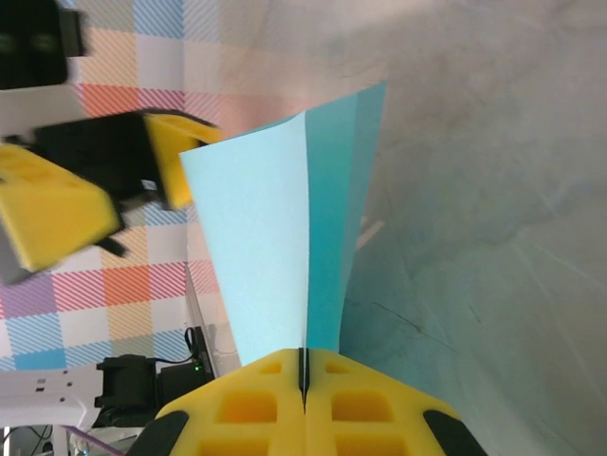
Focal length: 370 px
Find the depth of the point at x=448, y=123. The camera is 0.097 m from the point at x=448, y=123.
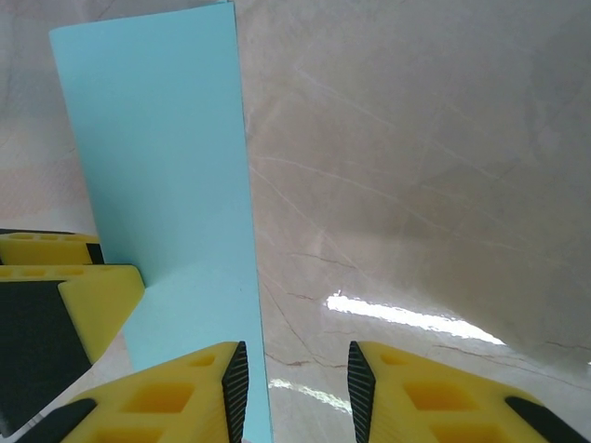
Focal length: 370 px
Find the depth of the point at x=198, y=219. The camera is 0.151 m from the point at x=198, y=219.
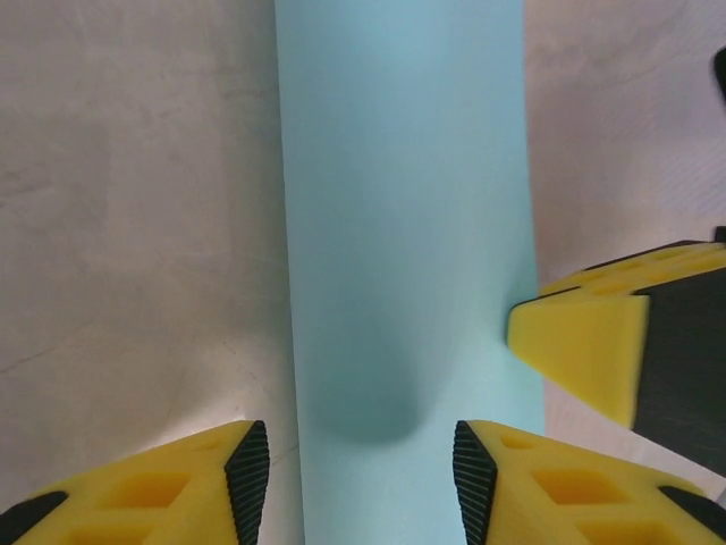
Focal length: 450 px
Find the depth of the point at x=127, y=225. The camera is 0.087 m from the point at x=127, y=225.
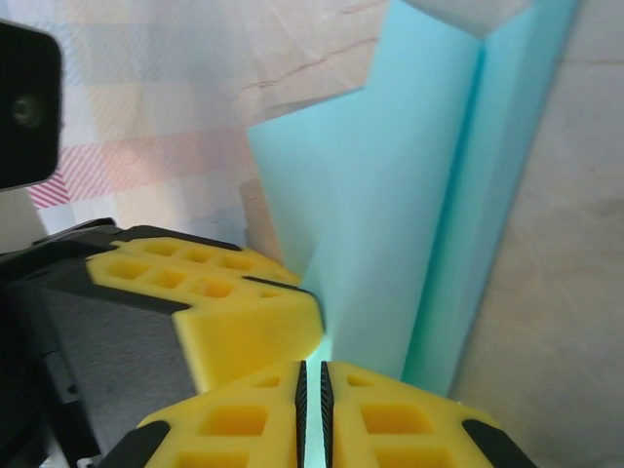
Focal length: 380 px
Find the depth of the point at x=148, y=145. The camera is 0.197 m from the point at x=148, y=145.
